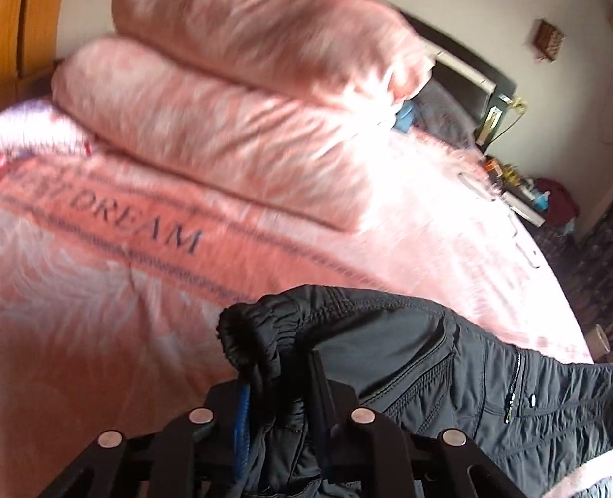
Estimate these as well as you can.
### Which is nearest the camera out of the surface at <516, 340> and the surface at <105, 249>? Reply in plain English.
the surface at <105, 249>

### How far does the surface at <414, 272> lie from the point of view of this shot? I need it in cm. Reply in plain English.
47.3 centimeters from the camera.

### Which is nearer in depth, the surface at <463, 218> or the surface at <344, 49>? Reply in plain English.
Pretty sure it's the surface at <344, 49>.

